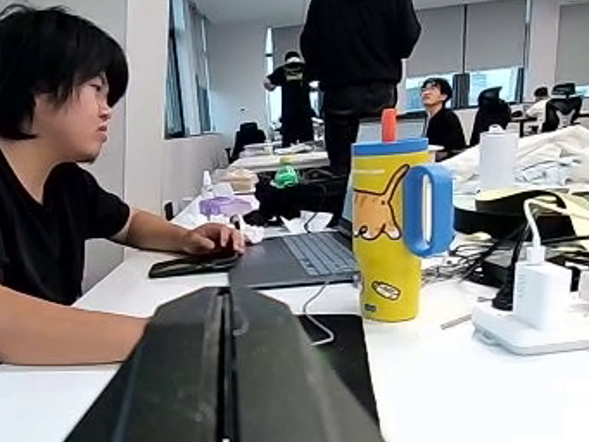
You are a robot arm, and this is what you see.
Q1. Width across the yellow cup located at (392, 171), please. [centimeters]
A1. 10.7 centimeters

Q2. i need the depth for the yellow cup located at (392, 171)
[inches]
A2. 22.2 inches

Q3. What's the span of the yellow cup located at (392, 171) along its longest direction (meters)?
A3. 0.203 meters

